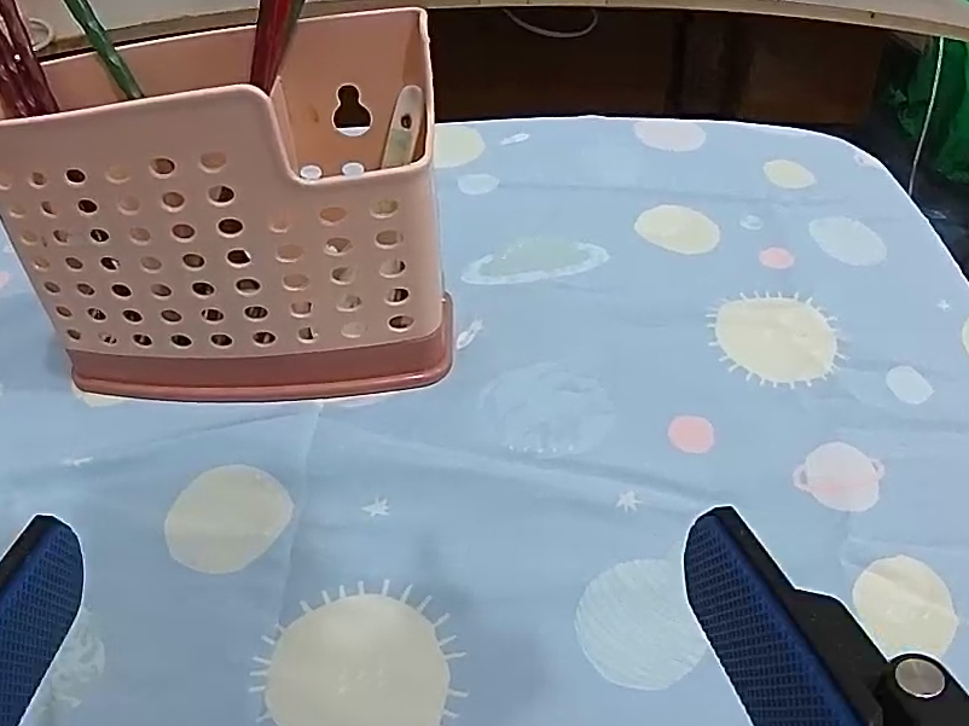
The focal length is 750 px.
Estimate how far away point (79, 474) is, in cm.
30.4
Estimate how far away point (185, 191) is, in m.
0.260
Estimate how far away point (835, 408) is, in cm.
28.0
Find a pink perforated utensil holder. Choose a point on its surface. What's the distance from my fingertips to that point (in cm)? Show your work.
Where the fingertips would meet: pixel (392, 521), depth ≈ 12.9 cm
Pink perforated utensil holder: pixel (209, 237), depth ≈ 27.4 cm
Ahead = object depth − fingertip depth = 27.4 − 12.9 = 14.5 cm
Right of the fingertips ≈ -6.7 cm
Down from the fingertips ≈ -6.6 cm
Total distance = √(ahead² + right² + down²) = √(14.5² + (-6.7)² + (-6.6)²) = 17.3 cm
